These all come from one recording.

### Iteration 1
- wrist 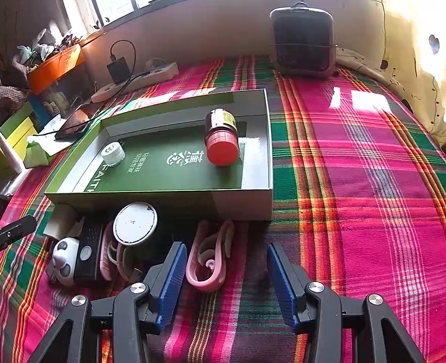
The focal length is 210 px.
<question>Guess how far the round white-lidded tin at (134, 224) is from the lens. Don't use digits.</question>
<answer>thirteen centimetres</answer>
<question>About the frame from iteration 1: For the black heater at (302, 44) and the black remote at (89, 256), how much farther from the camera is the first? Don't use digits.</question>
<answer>fifteen centimetres</answer>
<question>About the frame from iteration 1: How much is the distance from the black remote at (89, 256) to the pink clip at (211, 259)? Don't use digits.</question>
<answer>ten centimetres</answer>

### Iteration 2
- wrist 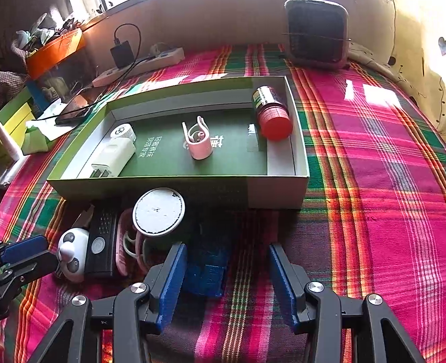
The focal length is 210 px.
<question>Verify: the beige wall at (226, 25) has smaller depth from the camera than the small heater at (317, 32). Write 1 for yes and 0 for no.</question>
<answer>0</answer>
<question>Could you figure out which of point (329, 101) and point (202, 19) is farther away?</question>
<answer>point (202, 19)</answer>
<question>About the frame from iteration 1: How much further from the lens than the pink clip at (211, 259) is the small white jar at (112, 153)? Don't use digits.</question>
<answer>ten centimetres</answer>
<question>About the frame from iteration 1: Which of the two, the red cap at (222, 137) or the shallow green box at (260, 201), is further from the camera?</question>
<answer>the red cap</answer>
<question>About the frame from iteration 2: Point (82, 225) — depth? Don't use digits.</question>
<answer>fifteen centimetres</answer>
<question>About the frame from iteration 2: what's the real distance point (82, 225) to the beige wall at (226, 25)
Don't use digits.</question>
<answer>fifty-five centimetres</answer>
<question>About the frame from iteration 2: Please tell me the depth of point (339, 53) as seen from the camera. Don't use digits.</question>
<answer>twenty-seven centimetres</answer>
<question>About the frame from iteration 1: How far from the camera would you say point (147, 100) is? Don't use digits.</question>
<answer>thirty-seven centimetres</answer>
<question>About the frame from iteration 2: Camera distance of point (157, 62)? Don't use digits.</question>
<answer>forty-two centimetres</answer>
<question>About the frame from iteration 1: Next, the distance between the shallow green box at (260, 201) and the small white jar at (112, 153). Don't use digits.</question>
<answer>nineteen centimetres</answer>
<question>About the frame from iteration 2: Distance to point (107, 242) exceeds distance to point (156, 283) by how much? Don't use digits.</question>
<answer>five centimetres</answer>
